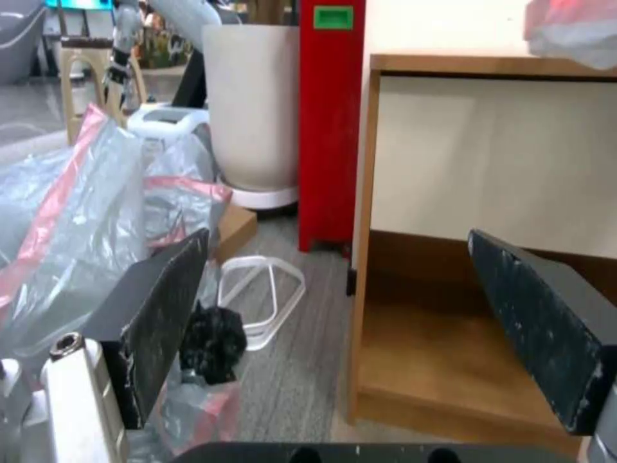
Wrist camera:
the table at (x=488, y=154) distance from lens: 36.1 centimeters
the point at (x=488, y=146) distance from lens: 35.8 centimeters
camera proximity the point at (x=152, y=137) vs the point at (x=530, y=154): The point at (x=530, y=154)
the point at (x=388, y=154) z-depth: 38.6 centimeters
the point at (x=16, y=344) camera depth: 34.9 centimeters
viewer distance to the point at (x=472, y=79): 34.1 centimeters
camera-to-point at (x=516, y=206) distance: 37.2 centimeters
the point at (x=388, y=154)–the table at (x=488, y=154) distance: 11.1 centimeters
